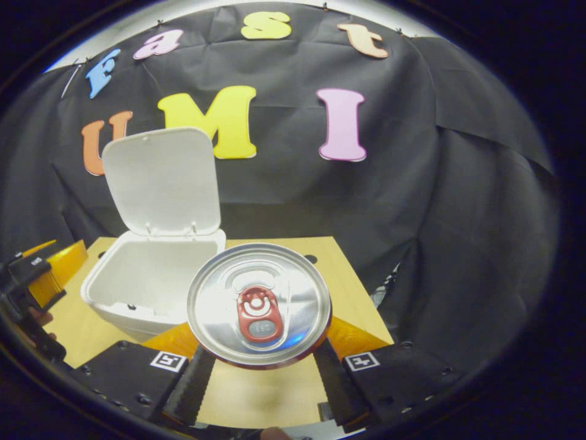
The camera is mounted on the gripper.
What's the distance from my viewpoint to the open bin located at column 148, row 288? 29.7 cm.
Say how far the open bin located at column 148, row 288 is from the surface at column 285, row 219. 55.6 cm.
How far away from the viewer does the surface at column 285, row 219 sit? 75.6 cm.
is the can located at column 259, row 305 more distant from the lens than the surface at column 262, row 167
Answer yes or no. No.
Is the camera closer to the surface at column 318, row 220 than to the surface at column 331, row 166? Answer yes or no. No.
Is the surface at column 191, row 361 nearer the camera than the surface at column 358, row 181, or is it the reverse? The surface at column 191, row 361.
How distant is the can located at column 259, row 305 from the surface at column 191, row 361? 4.7 cm.
